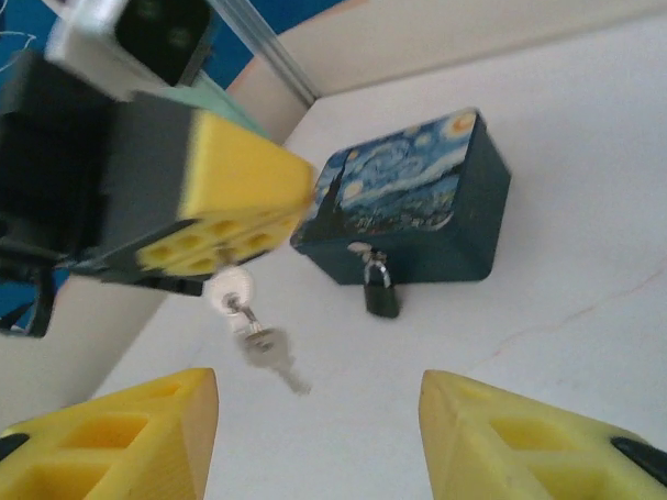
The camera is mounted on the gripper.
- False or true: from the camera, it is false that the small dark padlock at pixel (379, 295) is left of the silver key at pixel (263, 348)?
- true
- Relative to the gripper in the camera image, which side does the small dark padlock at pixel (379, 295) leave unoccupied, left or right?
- left
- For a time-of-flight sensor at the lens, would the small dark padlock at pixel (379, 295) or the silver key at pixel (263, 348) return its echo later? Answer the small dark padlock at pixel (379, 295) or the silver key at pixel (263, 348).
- the small dark padlock
